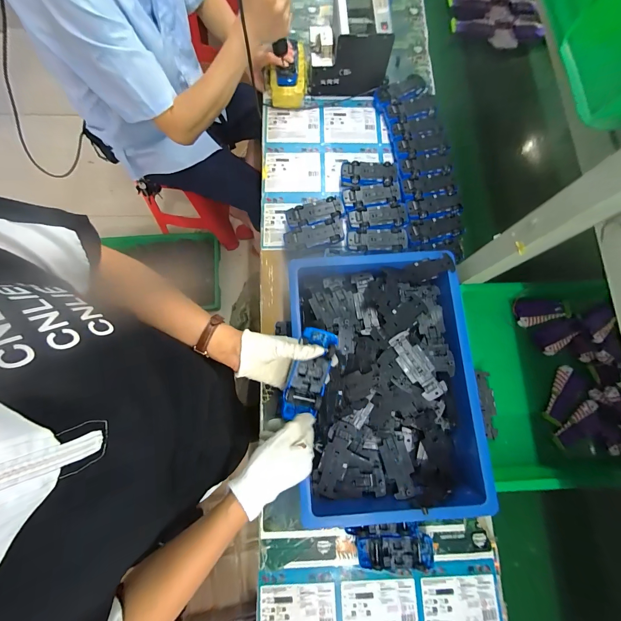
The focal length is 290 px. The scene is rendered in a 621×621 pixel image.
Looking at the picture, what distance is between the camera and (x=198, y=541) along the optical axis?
34.1cm

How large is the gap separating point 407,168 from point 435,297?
319 millimetres

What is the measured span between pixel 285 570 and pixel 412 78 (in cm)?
110.1

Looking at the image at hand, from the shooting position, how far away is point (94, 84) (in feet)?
2.010

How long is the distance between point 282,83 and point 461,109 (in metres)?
0.807

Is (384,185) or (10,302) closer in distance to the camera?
(10,302)

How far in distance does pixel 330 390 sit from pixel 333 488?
0.162m

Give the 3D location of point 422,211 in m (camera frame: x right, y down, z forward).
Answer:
(0.247, -0.219, 0.648)

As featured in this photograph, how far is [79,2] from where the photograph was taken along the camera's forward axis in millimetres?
490

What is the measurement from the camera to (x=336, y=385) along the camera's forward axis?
503 mm

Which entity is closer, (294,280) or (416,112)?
(294,280)

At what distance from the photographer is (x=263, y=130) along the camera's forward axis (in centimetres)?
73.6

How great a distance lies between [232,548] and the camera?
891mm

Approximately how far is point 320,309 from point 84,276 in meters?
0.357

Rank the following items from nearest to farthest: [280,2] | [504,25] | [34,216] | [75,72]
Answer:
[34,216]
[280,2]
[75,72]
[504,25]

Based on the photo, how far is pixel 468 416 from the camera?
0.522 m

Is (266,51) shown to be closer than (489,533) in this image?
No

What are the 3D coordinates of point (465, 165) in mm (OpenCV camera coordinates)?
(675, -630, 1273)

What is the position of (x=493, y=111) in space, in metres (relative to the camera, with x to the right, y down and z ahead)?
(0.689, -0.749, 1.104)

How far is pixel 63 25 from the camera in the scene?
1.671 feet

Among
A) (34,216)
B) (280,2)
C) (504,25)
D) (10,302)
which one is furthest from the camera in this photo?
(504,25)

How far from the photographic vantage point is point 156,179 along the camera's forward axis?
911 millimetres

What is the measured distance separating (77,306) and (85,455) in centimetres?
11.3
